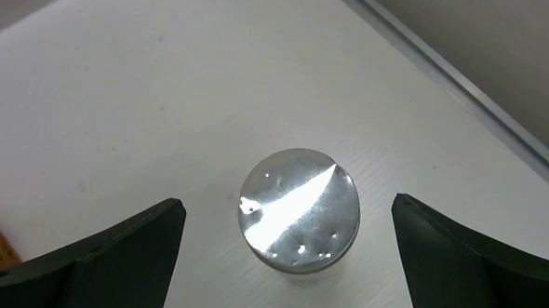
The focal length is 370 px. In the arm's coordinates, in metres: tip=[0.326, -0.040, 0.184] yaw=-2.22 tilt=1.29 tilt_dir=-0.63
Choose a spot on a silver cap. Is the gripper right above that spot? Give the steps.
Silver cap: at (299, 210)
Where the gripper would land: (292, 217)
Gap right in the picture ≈ 0.003 m
Gap up in the picture ≈ 0.003 m
Picture right, in the arm's axes = (cos(yaw), sin(yaw)) = (cos(-2.22), sin(-2.22)) = (-0.605, -0.797)
Picture up, in the arm's axes = (-sin(yaw), cos(yaw)) = (0.797, -0.605)
Move = gap right × picture right + gap up × picture up = 0.003 × (-0.605, -0.797) + 0.003 × (0.797, -0.605) = (0.001, -0.004) m
New position = tip + move = (0.326, -0.040) + (0.001, -0.004) = (0.327, -0.044) m
Distance to move = √(0.001² + (-0.004)²) = 0.004 m
Lined up (within 0.02 m)? 0.004 < 0.02, so yes
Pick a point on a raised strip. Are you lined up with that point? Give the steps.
Raised strip: at (447, 70)
Where the gripper would land: (292, 217)
Gap right in the picture ≈ 0.141 m
Gap up in the picture ≈ 0.186 m
Picture right, in the arm's axes = (cos(yaw), sin(yaw)) = (cos(-2.22), sin(-2.22)) = (-0.605, -0.797)
Picture up, in the arm's axes = (-sin(yaw), cos(yaw)) = (0.797, -0.605)
Move = gap right × picture right + gap up × picture up = 0.141 × (-0.605, -0.797) + 0.186 × (0.797, -0.605) = (0.063, -0.225) m
New position = tip + move = (0.326, -0.040) + (0.063, -0.225) = (0.389, -0.265) m
Distance to move = √(0.063² + (-0.225)²) = 0.234 m
Lined up (within 0.02 m)? 0.234 ≥ 0.02, so no
